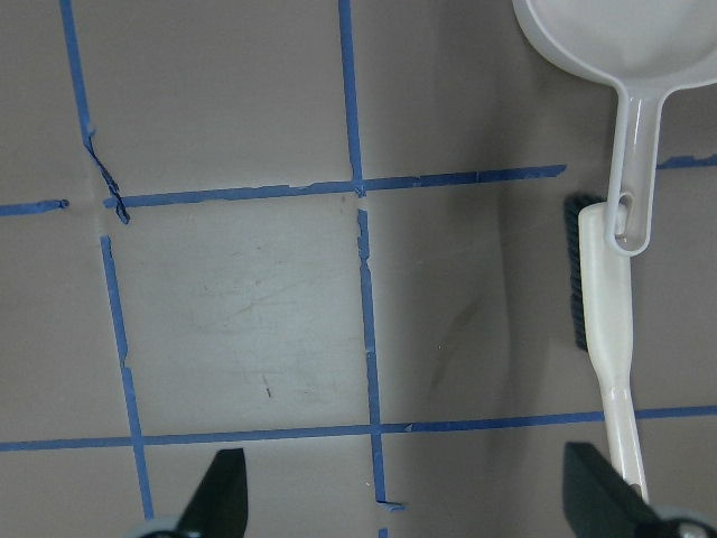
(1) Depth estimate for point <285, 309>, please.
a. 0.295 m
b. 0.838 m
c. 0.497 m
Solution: c
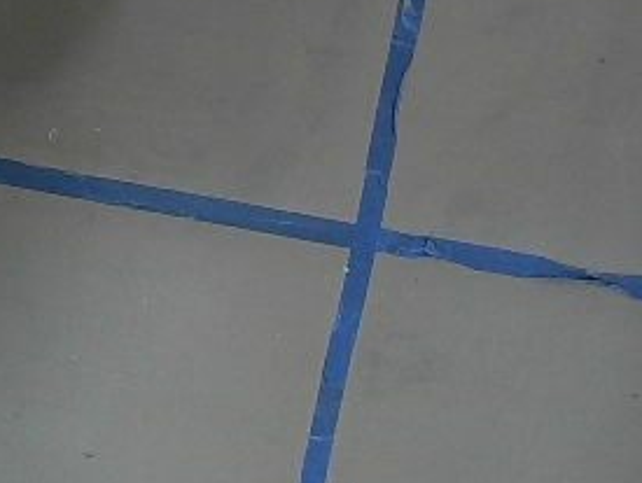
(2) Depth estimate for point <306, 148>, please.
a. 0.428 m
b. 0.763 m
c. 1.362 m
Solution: a
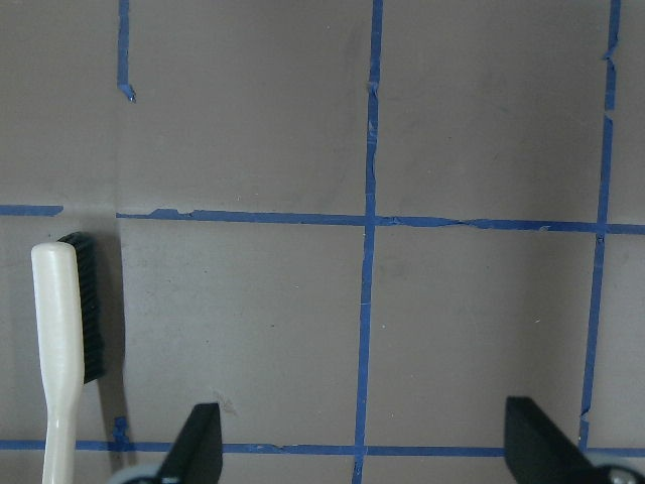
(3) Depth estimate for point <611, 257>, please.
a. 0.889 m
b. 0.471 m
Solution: b
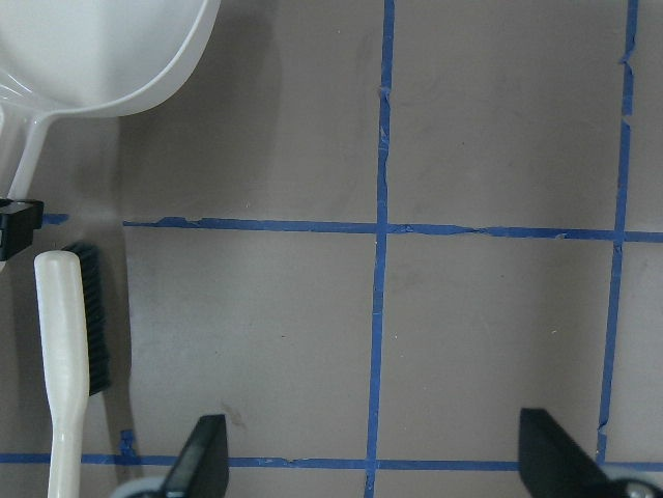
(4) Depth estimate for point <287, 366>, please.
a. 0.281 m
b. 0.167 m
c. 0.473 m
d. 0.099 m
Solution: c
